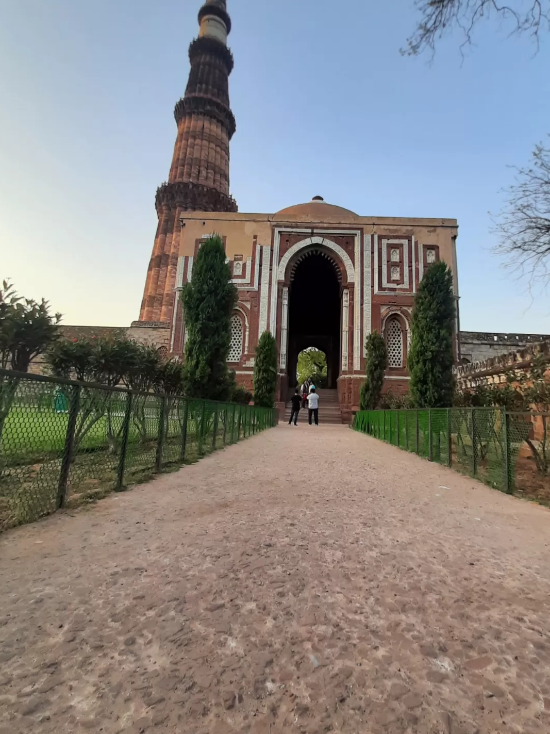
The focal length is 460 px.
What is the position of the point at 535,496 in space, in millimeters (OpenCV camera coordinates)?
(2861, 1401, 5026)

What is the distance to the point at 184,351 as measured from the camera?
11565mm

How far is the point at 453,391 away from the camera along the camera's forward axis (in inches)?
539

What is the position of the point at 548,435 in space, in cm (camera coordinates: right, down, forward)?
(367, 90, 605)

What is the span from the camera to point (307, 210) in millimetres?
26975

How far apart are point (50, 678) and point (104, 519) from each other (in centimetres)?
196

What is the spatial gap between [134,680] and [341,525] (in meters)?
2.12

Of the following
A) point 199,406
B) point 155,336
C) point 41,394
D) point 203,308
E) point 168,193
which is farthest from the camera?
point 168,193

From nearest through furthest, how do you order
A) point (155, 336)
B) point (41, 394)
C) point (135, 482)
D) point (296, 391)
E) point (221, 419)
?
point (41, 394) < point (135, 482) < point (221, 419) < point (296, 391) < point (155, 336)

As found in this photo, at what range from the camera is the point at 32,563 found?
8.73ft

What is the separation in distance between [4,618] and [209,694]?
1.00 meters

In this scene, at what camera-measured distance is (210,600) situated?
2.24m

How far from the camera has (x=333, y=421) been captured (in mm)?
22652

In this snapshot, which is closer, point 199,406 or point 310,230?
point 199,406

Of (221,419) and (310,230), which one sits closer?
(221,419)

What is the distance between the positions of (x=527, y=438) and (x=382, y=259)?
64.6 ft

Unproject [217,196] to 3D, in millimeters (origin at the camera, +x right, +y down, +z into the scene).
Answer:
(-4172, -12672, 33406)

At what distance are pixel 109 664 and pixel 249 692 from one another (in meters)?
0.51

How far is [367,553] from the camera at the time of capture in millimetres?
2935

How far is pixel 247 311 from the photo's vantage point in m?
23.6

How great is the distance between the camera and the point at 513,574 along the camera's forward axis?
8.65 ft

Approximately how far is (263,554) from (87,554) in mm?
997

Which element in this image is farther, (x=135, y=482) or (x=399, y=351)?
(x=399, y=351)
